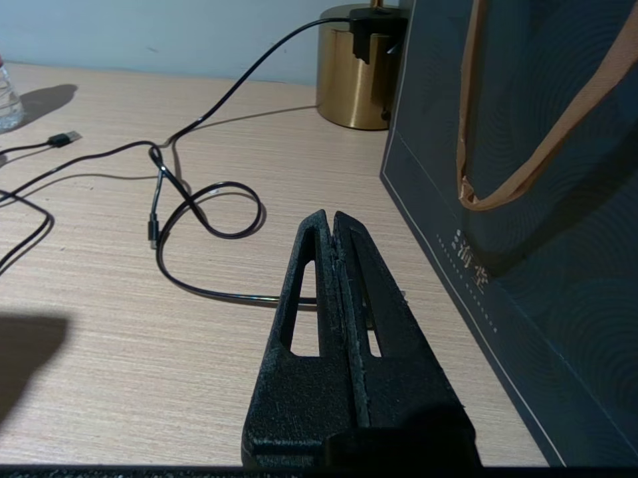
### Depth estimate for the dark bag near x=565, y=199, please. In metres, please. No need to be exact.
0.20 metres, roughly.

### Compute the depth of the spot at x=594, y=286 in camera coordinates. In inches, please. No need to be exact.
Close to 7 inches.

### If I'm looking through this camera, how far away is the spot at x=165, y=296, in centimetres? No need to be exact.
Roughly 29 centimetres from the viewpoint.

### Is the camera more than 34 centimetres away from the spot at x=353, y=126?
Yep

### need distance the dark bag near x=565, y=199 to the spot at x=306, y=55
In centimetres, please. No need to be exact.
It comes to 43 centimetres.

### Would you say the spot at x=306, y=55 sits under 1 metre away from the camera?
Yep

